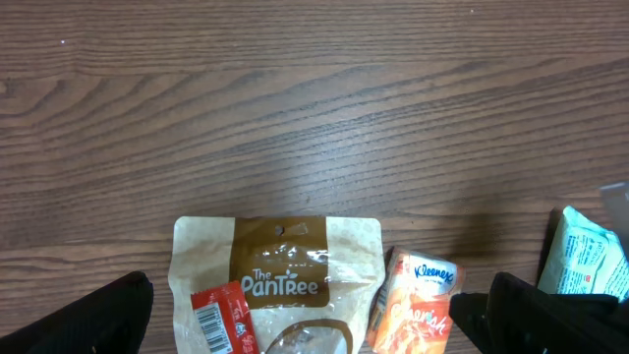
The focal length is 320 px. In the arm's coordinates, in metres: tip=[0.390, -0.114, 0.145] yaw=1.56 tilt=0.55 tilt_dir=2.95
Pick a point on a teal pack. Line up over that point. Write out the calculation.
Teal pack: at (590, 261)
Where the gripper would land: (293, 239)
Error right in the picture: about 0.226 m
Error up in the picture: about -0.016 m
Picture right, in the arm's axes = (cos(yaw), sin(yaw)) = (cos(1.56), sin(1.56)) = (0.011, 1.000)
Picture up, in the arm's axes = (-sin(yaw), cos(yaw)) = (-1.000, 0.011)
Move = error right * picture right + error up * picture up = 0.226 * (0.011, 1.000) + (-0.016) * (-1.000, 0.011) = (0.018, 0.226) m
Target = tip + move = (0.390, -0.114) + (0.018, 0.226) = (0.408, 0.112) m
Length of the move = sqrt(0.018^2 + 0.226^2) = 0.227 m
Lined up to begin with (within 0.02 m)? 0.227 >= 0.02, so no
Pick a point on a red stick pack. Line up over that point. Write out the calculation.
Red stick pack: at (225, 317)
Where the gripper would land: (293, 239)
Error right in the picture: about -0.044 m
Error up in the picture: about -0.047 m
Picture right, in the arm's axes = (cos(yaw), sin(yaw)) = (cos(1.56), sin(1.56)) = (0.011, 1.000)
Picture up, in the arm's axes = (-sin(yaw), cos(yaw)) = (-1.000, 0.011)
Move = error right * picture right + error up * picture up = -0.044 * (0.011, 1.000) + (-0.047) * (-1.000, 0.011) = (0.047, -0.045) m
Target = tip + move = (0.390, -0.114) + (0.047, -0.045) = (0.437, -0.159) m
Length of the move = sqrt(0.047^2 + (-0.045)^2) = 0.065 m
Lined up to begin with (within 0.02 m)? 0.065 >= 0.02, so no
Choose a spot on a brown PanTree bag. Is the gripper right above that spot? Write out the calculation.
Brown PanTree bag: at (278, 270)
Where the gripper would land: (293, 239)
Error right in the picture: about -0.011 m
Error up in the picture: about -0.021 m
Picture right, in the arm's axes = (cos(yaw), sin(yaw)) = (cos(1.56), sin(1.56)) = (0.011, 1.000)
Picture up, in the arm's axes = (-sin(yaw), cos(yaw)) = (-1.000, 0.011)
Move = error right * picture right + error up * picture up = -0.011 * (0.011, 1.000) + (-0.021) * (-1.000, 0.011) = (0.021, -0.011) m
Target = tip + move = (0.390, -0.114) + (0.021, -0.011) = (0.411, -0.125) m
Length of the move = sqrt(0.021^2 + (-0.011)^2) = 0.024 m
Lined up (within 0.02 m)? 0.024 >= 0.02, so no
